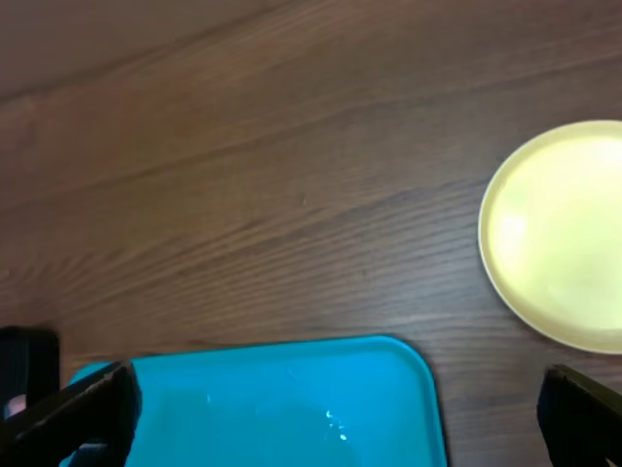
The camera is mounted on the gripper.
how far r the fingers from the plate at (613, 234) 34.4 centimeters.
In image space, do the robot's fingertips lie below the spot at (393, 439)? No.
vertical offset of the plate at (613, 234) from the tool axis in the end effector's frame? Down 7.5 centimeters.
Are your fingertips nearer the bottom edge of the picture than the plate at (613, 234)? Yes.
